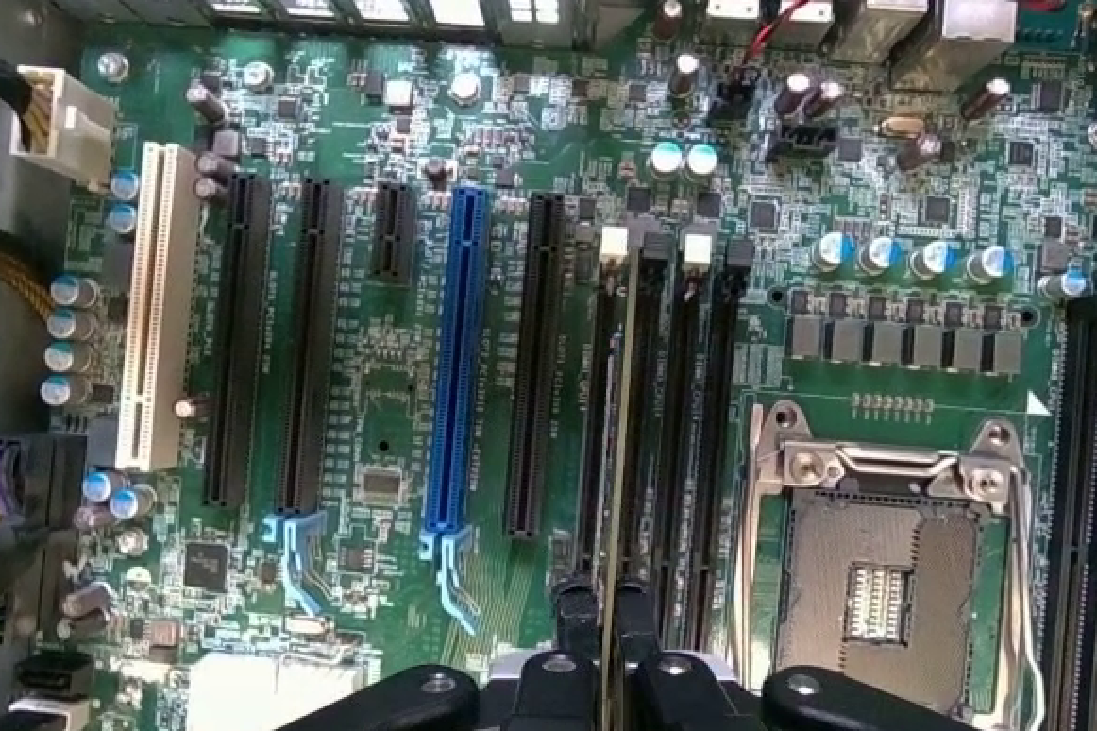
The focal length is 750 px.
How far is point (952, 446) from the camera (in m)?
0.20
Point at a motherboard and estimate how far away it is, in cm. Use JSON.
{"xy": [372, 503], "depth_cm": 20.3}
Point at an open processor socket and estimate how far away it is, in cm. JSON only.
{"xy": [882, 578], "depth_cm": 19.4}
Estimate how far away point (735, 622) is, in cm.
19.5
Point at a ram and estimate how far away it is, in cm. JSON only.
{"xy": [614, 429], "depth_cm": 19.4}
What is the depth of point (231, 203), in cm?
19.5
